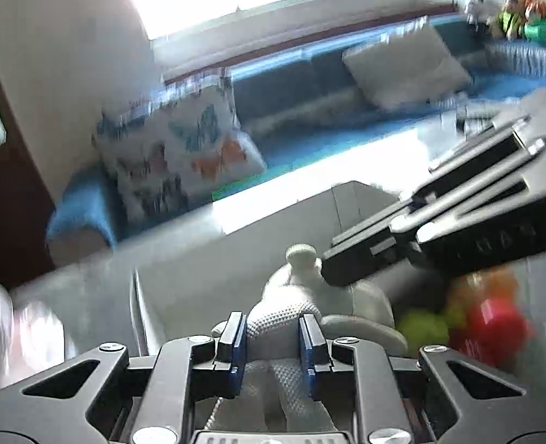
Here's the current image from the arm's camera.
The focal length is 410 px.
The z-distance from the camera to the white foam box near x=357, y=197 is 47.1 centimeters.
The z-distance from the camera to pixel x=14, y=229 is 210.7 centimeters.
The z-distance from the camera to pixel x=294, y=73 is 191.7 centimeters.
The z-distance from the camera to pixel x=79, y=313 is 48.7 centimeters.
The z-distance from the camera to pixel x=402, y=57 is 188.3 centimeters.
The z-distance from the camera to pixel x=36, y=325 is 40.0 centimeters.
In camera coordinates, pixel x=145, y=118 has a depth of 158.8 centimeters.
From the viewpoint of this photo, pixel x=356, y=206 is 47.6 centimeters away.
